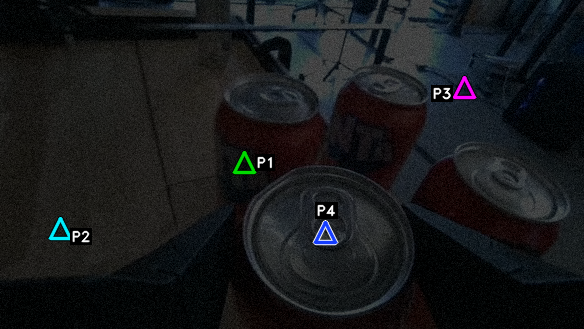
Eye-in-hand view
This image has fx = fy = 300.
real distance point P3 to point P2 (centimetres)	335.5
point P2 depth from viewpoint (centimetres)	26.7
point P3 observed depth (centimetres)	292.0
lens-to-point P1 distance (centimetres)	15.9
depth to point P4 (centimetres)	9.1
